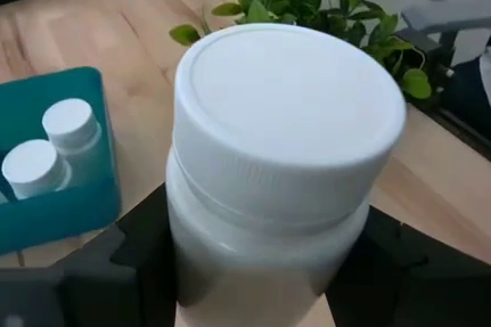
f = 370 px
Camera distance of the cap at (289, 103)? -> approximately 5.3 cm
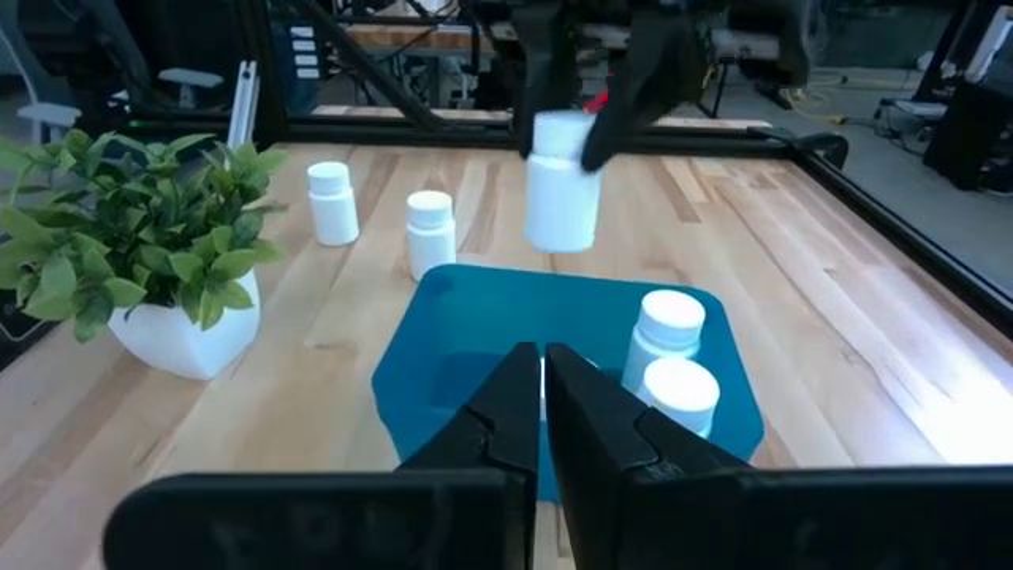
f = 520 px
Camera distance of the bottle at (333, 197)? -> approximately 46.1 cm
